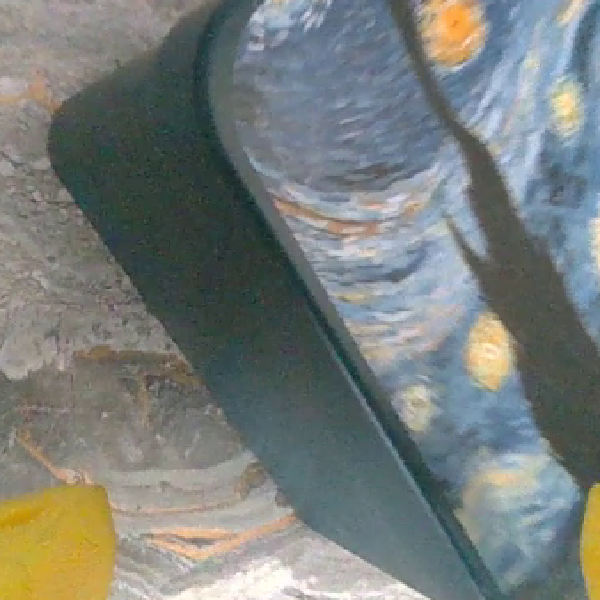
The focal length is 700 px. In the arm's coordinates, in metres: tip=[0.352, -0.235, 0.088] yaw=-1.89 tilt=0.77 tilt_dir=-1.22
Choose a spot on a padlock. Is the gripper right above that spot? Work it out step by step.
Padlock: pixel (542, 190)
Going straight down, the gripper lands at: (146, 426)
Error right in the picture ≈ 0.034 m
Error up in the picture ≈ 0.046 m
Picture right, in the arm's axes = (cos(yaw), sin(yaw)) = (cos(-1.89), sin(-1.89)) = (-0.314, -0.949)
Picture up, in the arm's axes = (-sin(yaw), cos(yaw)) = (0.949, -0.314)
Move = error right * picture right + error up * picture up = 0.034 * (-0.314, -0.949) + 0.046 * (0.949, -0.314) = (0.033, -0.047) m
Goal = tip + move = (0.352, -0.235) + (0.033, -0.047) = (0.385, -0.282) m
Distance to move = sqrt(0.033^2 + (-0.047)^2) = 0.057 m
Lined up (within 0.02 m)? 0.057 >= 0.02, so no
